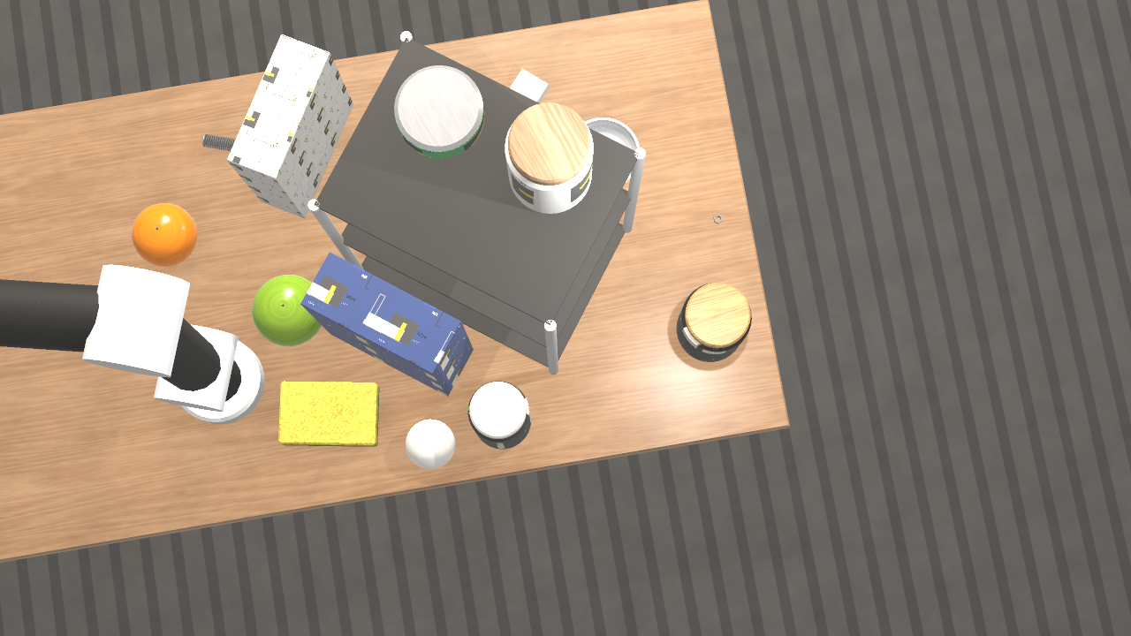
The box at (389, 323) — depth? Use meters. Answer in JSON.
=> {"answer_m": 1.72}
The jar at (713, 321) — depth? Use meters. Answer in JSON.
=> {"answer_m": 1.82}
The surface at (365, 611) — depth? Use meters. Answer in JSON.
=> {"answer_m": 2.53}
